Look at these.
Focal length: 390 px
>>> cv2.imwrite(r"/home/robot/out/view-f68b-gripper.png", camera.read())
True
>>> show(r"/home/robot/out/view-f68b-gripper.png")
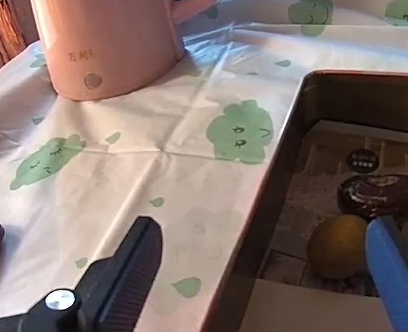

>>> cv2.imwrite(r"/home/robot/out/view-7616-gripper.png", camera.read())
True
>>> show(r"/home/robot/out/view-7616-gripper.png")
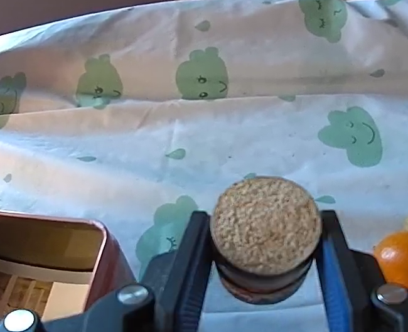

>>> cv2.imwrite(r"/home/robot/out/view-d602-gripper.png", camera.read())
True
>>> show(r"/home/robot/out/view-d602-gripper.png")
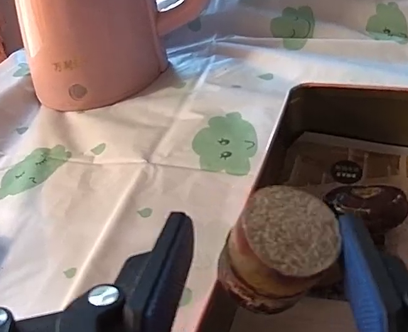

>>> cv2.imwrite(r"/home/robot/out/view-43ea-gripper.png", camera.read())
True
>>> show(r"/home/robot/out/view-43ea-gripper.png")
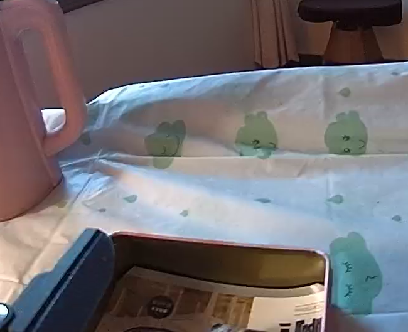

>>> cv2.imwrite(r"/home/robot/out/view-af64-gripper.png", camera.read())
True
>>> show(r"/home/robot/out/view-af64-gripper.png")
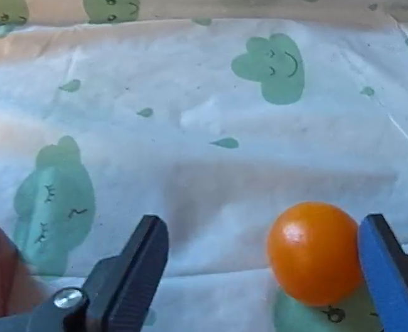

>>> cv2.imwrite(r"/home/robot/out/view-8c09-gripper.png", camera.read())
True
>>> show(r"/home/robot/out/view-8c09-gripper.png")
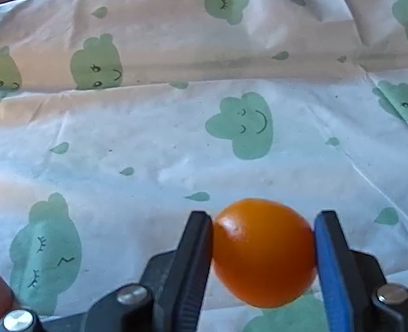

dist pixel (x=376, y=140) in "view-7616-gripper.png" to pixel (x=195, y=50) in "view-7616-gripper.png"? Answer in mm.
167 millimeters.
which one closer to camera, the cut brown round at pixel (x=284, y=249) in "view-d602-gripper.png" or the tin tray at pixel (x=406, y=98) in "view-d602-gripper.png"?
The cut brown round.
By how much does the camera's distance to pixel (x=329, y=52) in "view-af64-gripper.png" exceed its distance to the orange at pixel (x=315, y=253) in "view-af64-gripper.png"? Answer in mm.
109 millimeters.
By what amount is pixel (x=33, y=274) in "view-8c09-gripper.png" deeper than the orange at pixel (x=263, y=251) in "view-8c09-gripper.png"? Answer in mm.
62 millimeters.
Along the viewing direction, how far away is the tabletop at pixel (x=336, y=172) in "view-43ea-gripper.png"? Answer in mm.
345 millimeters.
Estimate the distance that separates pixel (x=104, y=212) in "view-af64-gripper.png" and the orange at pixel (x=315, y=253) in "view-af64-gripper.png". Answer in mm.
92 millimeters.
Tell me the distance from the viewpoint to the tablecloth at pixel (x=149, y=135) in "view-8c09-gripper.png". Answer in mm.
252 millimeters.
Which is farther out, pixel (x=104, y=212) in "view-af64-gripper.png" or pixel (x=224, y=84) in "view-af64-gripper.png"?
Pixel (x=224, y=84) in "view-af64-gripper.png".
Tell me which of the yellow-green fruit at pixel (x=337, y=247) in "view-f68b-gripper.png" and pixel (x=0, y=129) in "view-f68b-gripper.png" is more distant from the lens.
Pixel (x=0, y=129) in "view-f68b-gripper.png".
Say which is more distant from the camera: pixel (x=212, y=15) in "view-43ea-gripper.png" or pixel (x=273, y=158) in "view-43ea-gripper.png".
Pixel (x=212, y=15) in "view-43ea-gripper.png".
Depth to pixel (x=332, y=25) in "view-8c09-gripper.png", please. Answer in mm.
292 millimeters.
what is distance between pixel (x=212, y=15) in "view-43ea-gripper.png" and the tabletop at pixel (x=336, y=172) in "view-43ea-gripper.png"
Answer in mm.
1772 millimeters.
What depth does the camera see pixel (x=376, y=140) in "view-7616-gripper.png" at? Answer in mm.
247 millimeters.
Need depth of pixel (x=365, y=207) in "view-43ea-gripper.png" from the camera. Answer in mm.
300 millimeters.
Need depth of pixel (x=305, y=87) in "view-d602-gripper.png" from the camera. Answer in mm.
216 millimeters.
